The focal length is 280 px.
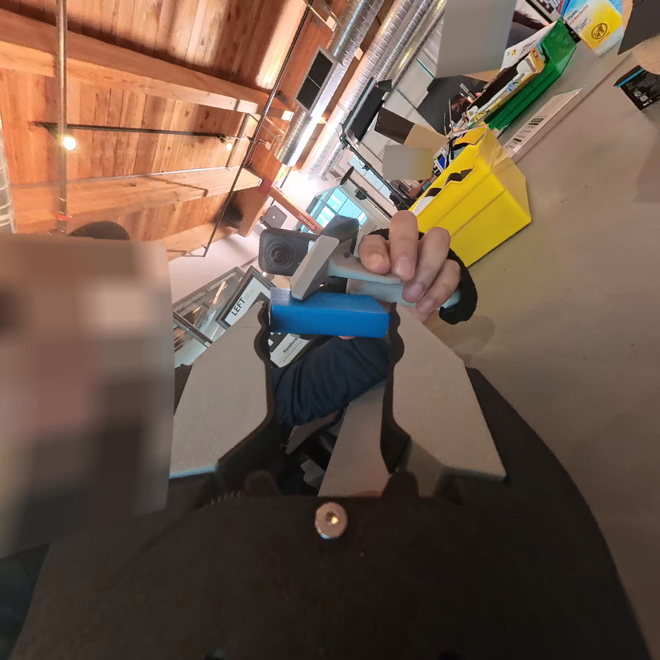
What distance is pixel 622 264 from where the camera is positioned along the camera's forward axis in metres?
0.18

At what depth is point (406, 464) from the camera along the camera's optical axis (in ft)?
0.23

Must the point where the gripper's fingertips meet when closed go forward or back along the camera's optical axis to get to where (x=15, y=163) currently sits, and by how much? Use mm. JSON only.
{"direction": "forward", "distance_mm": 2085}

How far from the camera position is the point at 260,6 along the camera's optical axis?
311.2 centimetres

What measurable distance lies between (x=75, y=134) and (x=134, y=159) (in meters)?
0.72

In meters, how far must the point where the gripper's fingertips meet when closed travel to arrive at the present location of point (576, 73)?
0.93

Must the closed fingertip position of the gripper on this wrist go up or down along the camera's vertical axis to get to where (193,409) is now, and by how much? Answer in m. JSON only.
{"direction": "down", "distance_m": 0.036}

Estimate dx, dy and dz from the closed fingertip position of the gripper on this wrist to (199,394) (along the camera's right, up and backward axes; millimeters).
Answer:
(-37, -33, 73)

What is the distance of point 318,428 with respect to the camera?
599 mm

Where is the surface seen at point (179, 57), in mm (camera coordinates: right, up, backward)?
(-1511, 2744, -2789)

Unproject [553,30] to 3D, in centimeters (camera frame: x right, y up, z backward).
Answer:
(66.1, 88.6, -81.9)

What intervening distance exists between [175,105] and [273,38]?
5.571ft

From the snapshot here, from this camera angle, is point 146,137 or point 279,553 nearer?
point 279,553

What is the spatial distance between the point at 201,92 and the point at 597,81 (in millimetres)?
3532

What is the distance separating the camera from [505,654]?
37 millimetres

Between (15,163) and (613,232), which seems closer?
(613,232)

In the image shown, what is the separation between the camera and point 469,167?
0.47 meters

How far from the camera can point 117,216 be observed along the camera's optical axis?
10.156 ft

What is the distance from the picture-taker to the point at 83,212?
106.21 inches

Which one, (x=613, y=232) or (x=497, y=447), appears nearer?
(x=497, y=447)

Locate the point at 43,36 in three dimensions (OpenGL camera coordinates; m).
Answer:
(-1.796, 1.843, -1.737)

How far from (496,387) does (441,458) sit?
6.30 inches

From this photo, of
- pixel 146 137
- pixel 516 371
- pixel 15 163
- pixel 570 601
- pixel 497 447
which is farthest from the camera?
pixel 146 137

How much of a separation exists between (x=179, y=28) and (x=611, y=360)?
4.06m

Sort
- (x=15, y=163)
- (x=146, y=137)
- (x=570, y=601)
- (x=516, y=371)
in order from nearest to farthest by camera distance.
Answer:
(x=570, y=601), (x=516, y=371), (x=15, y=163), (x=146, y=137)

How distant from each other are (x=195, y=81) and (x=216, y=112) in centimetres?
90.6

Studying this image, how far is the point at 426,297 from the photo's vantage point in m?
0.21
